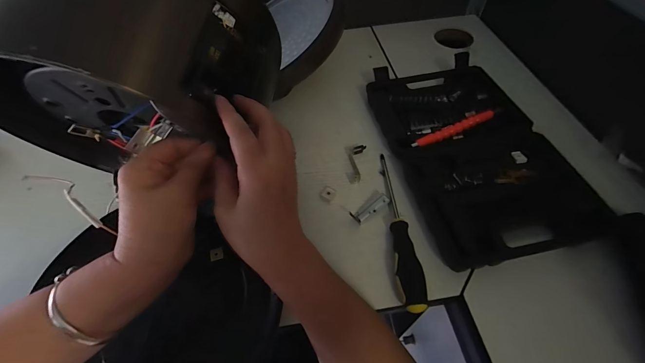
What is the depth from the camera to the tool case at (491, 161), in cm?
43.9
